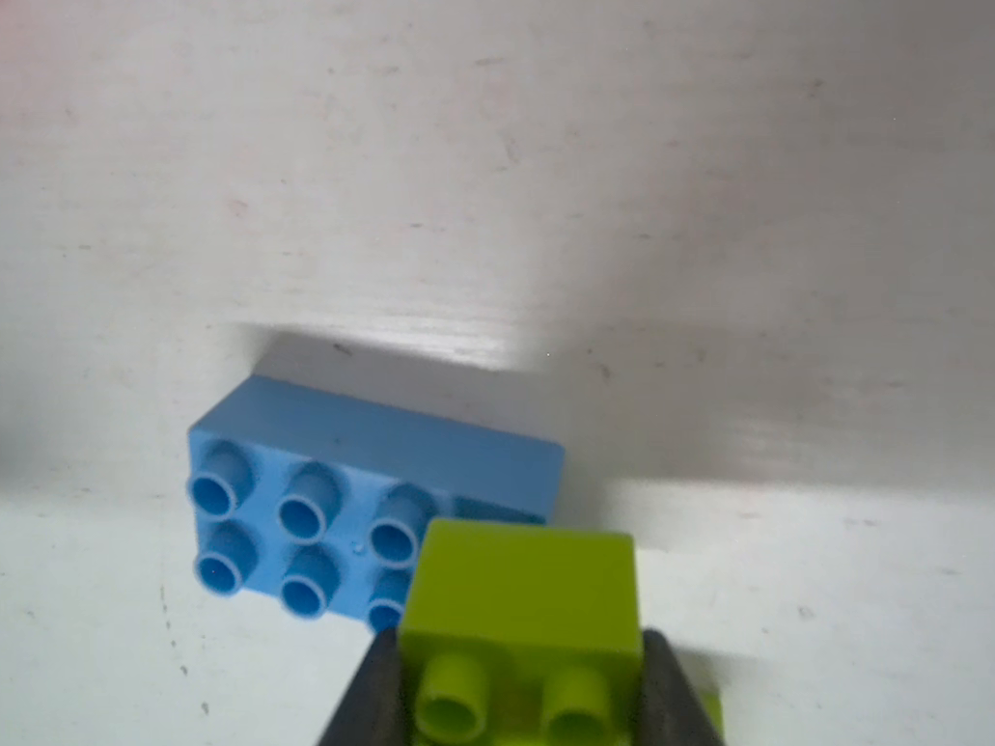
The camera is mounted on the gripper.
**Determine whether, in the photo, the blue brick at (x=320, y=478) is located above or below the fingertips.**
In the photo, the blue brick at (x=320, y=478) is above the fingertips.

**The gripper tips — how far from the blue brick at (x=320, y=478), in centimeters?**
Estimated at 4.0 centimetres.

